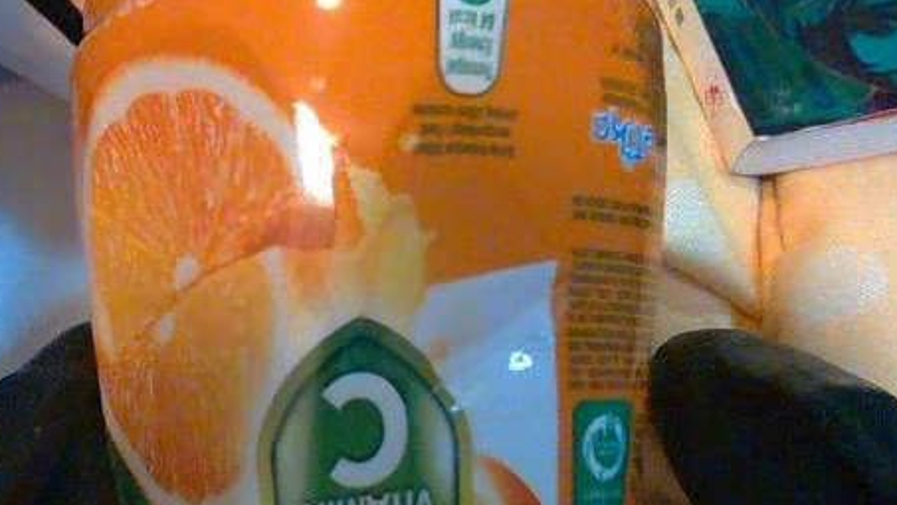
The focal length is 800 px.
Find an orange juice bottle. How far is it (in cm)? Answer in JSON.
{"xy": [373, 262], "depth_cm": 6.3}
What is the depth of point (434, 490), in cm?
6.4
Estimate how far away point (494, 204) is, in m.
0.065
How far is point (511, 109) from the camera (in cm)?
6.6
